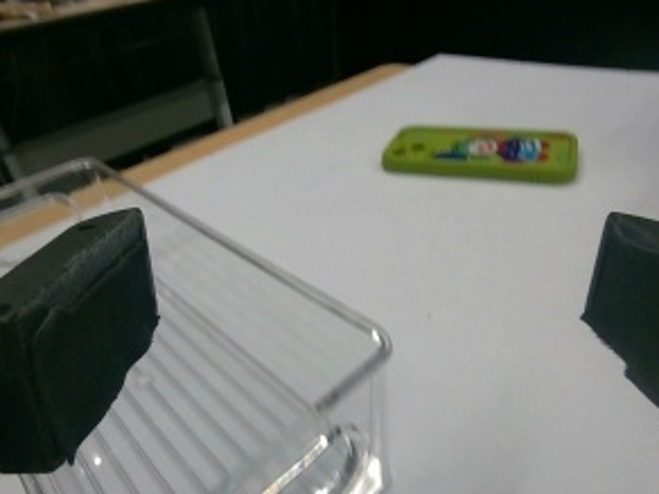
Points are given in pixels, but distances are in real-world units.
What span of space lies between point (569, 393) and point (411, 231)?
0.151 m

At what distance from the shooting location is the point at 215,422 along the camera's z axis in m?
0.216

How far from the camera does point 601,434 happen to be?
0.192 meters

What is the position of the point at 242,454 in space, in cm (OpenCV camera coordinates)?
(-3.6, 8.6, 20.1)

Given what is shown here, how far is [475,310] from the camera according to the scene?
0.261 meters

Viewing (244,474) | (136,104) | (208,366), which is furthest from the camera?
(136,104)

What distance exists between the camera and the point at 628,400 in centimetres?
20.3

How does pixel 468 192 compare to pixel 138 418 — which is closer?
pixel 138 418

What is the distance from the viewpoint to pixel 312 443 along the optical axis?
139 mm

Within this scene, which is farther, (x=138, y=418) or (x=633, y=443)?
(x=138, y=418)

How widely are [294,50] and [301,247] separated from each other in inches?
98.72

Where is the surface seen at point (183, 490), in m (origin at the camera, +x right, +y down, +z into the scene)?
(-0.057, 0.095, 0.190)

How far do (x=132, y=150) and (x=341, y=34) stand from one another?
87.0 centimetres

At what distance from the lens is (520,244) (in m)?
0.306

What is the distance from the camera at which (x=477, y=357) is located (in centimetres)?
23.3

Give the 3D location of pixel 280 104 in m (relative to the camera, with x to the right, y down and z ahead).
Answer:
(-0.262, -0.773, 2.675)

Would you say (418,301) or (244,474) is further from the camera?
(418,301)

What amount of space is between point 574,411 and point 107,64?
1.935 metres

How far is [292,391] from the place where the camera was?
22.9cm

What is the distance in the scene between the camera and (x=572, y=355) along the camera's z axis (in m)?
0.228

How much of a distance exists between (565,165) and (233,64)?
7.528 ft

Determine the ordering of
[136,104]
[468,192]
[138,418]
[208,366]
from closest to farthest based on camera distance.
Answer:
[138,418] < [208,366] < [468,192] < [136,104]

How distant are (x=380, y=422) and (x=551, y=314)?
0.451 ft
